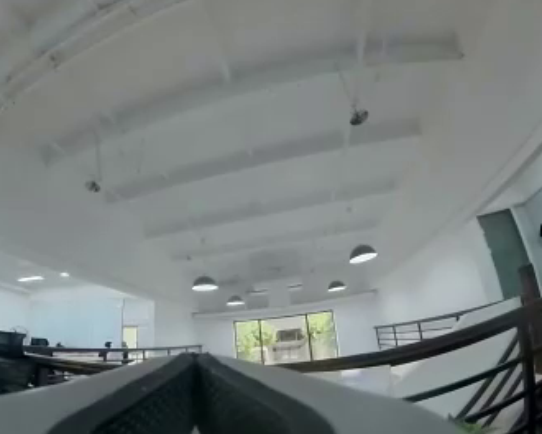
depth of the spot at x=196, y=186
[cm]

413.2

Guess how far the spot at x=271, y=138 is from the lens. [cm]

359.6

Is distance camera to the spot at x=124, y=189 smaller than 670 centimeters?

yes

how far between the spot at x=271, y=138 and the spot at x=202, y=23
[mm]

1874

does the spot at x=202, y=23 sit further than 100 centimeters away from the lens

yes

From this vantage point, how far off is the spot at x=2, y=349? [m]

0.846

